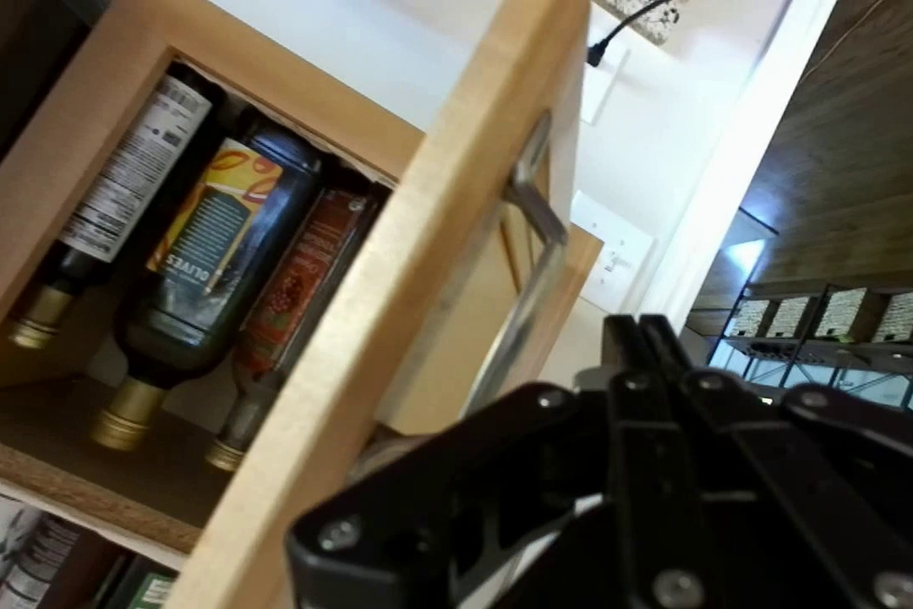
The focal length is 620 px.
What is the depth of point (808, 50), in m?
0.934
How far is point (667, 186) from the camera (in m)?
0.872
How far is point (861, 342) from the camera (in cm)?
349.0
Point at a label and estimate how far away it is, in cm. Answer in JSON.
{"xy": [155, 138], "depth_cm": 45.3}
